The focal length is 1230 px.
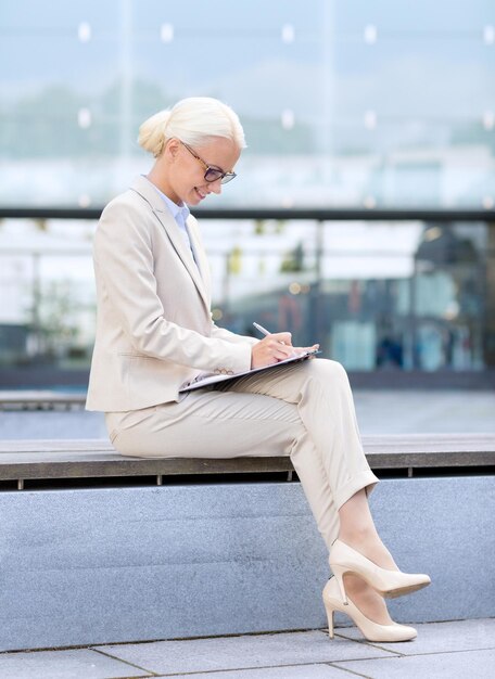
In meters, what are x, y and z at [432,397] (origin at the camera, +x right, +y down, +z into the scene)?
(2.98, 0.93, 19.88)

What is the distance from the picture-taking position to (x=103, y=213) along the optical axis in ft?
13.5

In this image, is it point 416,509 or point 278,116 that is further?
point 278,116

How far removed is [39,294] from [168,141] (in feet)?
59.1

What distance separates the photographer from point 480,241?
73.2 feet

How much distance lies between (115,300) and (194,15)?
17.5 meters

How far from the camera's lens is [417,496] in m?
4.33

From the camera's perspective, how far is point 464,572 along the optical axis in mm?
4418

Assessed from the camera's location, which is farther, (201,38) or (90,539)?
(201,38)

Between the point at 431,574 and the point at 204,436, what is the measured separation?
1.00 metres

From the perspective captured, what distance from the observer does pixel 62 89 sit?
20.9m

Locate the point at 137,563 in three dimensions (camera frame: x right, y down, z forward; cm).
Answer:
(-36, 72, 398)

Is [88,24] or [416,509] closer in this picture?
[416,509]

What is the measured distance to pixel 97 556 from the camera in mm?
3928

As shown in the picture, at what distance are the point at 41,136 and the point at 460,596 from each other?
17724 mm

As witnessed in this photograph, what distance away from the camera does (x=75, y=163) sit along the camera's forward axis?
2111 cm

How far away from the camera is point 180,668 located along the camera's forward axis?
3.62 m

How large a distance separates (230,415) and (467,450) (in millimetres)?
935

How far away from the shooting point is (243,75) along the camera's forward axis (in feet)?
68.8

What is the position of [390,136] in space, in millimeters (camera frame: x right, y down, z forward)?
(2459, -3506, 21266)

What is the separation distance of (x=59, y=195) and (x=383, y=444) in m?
17.2
